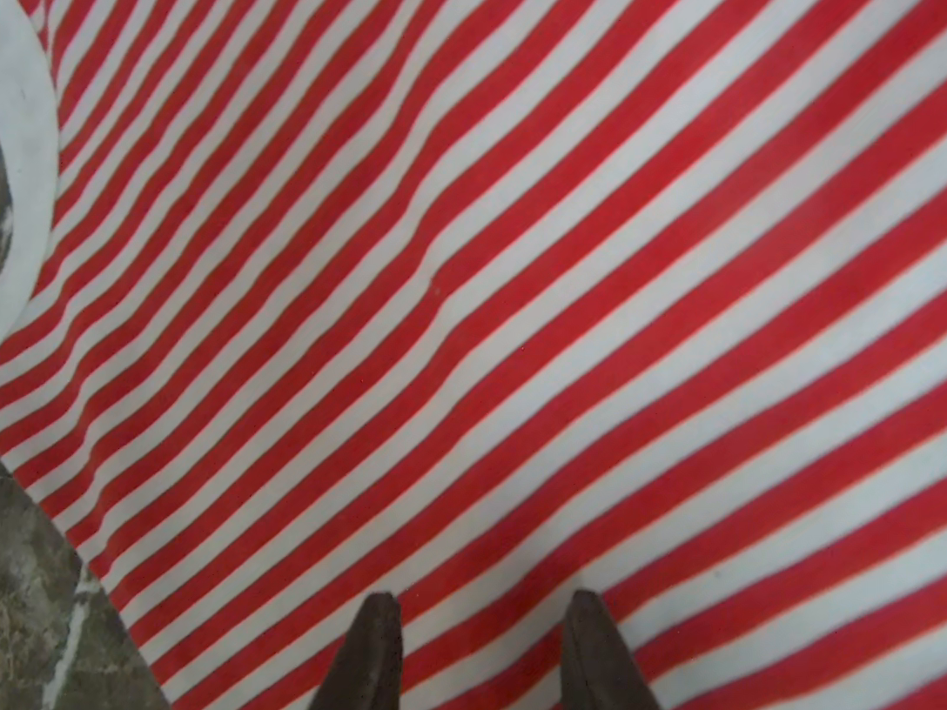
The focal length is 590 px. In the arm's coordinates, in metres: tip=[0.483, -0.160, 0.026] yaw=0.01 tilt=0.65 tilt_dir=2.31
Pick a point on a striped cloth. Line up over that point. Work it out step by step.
Striped cloth: pixel (676, 199)
Spot straight below the gripper: (508, 595)
Gap right in the image ≈ 0.030 m
Gap up in the image ≈ 0.065 m
Image right, in the arm's axes = (cos(yaw), sin(yaw)) = (cos(0.01), sin(0.01)) = (1.000, 0.010)
Image up, in the arm's axes = (-sin(yaw), cos(yaw)) = (-0.010, 1.000)
Move = gap right · image right + gap up · image up = 0.030 · (1.000, 0.010) + 0.065 · (-0.010, 1.000) = (0.029, 0.065) m
Target = tip + move = (0.483, -0.160) + (0.029, 0.065) = (0.512, -0.095) m
Distance to move = √(0.029² + 0.065²) = 0.071 m
Already lined up (within 0.02 m)? 0.071 ≥ 0.02, so no
